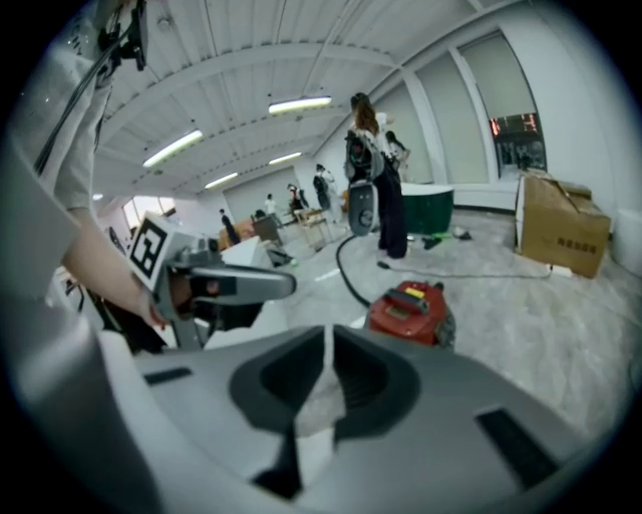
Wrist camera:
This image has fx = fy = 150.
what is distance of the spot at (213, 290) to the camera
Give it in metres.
Roughly 0.124 metres
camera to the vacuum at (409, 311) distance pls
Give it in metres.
Roughly 0.386 metres
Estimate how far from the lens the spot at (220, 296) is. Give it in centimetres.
Roughly 12.6 centimetres
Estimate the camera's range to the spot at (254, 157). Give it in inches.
Roughly 174.1 inches
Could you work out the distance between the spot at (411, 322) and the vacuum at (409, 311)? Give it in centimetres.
Roughly 4.1 centimetres
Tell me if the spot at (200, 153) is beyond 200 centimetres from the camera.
Yes
